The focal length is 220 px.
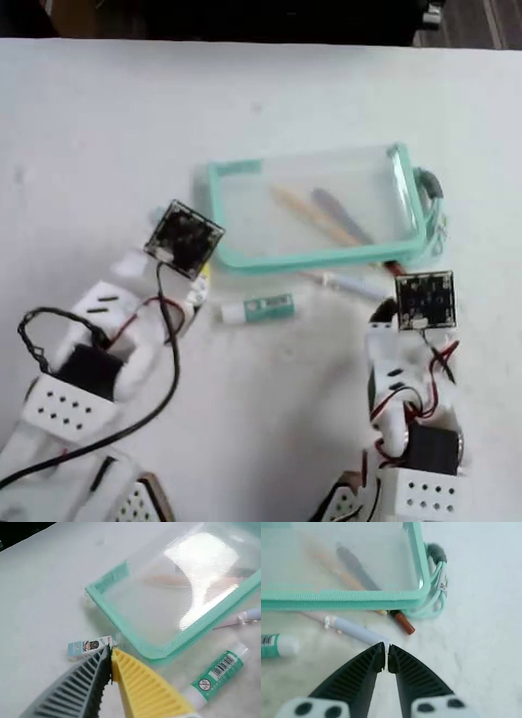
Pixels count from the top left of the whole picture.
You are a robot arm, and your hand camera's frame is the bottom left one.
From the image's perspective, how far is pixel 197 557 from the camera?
0.283m

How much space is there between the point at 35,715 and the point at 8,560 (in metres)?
0.358

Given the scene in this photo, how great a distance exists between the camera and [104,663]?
117 mm

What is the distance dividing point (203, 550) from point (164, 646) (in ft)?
0.527

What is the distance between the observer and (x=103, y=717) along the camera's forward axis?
0.205 meters

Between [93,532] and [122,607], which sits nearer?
[122,607]

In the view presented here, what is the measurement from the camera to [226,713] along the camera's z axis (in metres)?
0.188

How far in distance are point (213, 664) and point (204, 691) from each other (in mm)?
27

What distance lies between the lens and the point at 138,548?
313mm

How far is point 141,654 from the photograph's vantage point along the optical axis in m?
0.198

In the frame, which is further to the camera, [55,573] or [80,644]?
[55,573]

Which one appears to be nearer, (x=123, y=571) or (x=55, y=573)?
(x=123, y=571)

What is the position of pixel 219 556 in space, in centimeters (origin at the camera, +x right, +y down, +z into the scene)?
(11.2, -8.0, 27.6)

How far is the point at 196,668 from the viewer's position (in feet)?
0.692

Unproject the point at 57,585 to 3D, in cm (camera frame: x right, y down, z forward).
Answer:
(-10.5, -5.0, 30.9)

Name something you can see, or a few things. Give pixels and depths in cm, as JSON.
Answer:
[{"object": "small white rectangular block", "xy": [89, 647], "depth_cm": 22.9}]

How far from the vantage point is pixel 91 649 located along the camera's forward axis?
0.227 meters

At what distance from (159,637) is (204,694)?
2.99 inches
